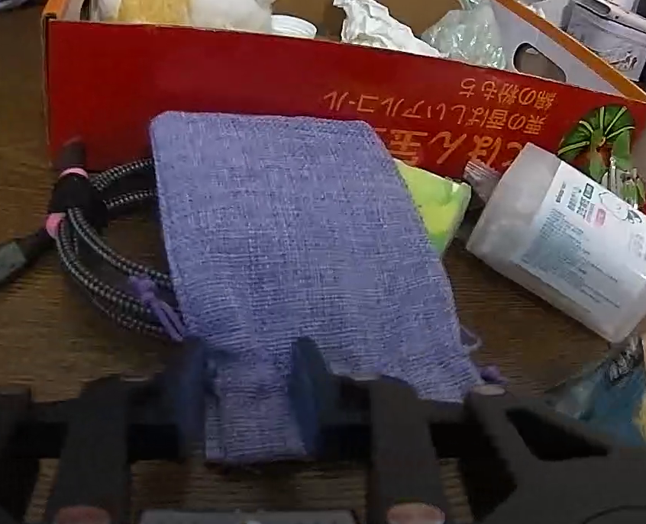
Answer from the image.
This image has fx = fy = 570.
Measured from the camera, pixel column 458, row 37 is thirty-eight centimetres away.
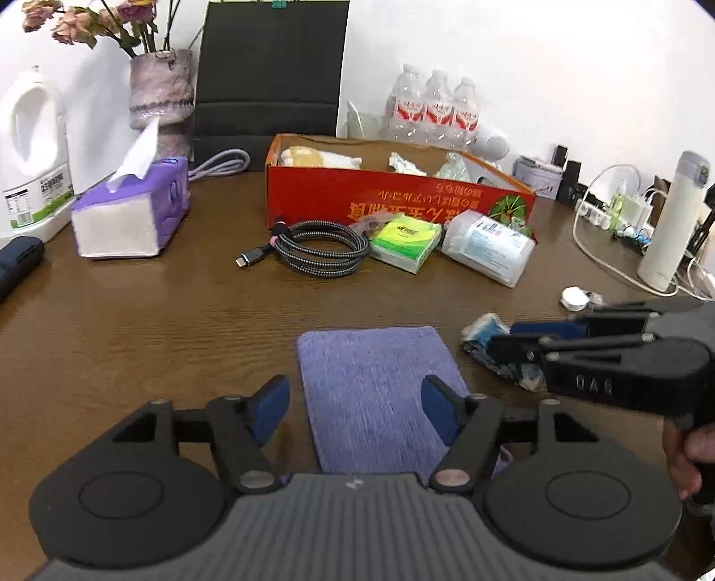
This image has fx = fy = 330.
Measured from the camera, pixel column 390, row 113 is fifty-nine centimetres away.
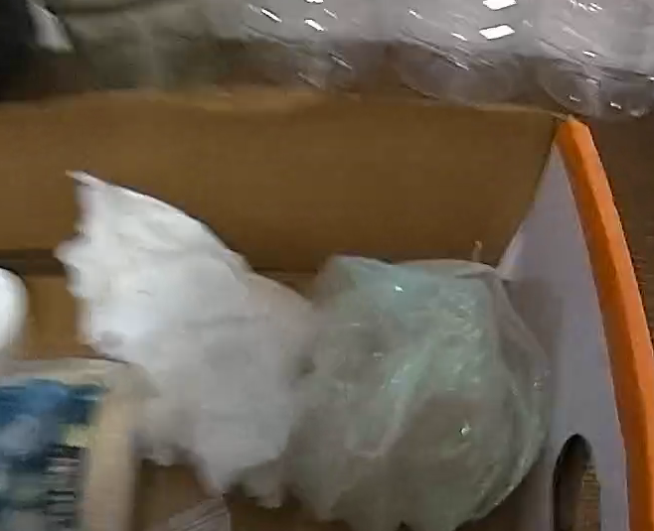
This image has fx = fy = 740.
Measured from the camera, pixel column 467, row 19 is twenty-nine centimetres away.
